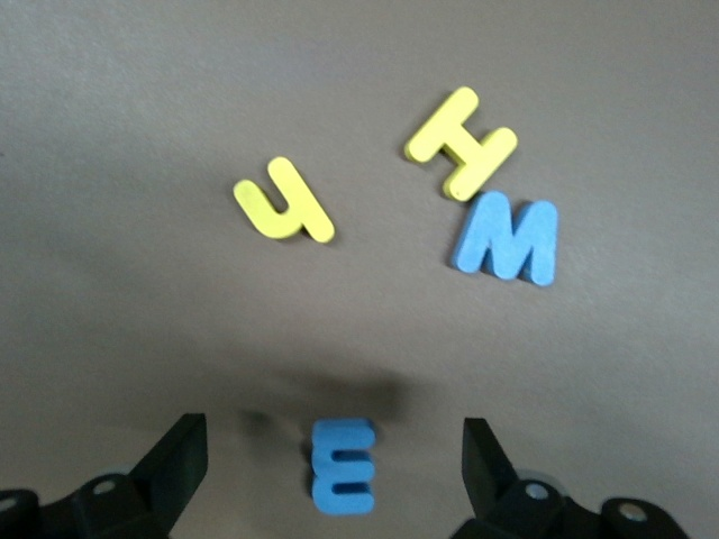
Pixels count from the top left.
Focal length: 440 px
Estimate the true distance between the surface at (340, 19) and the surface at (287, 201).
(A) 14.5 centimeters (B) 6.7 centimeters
(B)
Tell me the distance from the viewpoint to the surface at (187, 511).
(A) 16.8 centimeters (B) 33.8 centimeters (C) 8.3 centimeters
(A)
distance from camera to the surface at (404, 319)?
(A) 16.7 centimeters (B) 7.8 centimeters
(A)
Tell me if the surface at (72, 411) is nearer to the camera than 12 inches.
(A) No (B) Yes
(B)
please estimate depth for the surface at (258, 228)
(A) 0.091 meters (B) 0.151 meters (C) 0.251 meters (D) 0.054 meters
(B)
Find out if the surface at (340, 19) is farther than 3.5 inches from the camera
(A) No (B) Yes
(B)
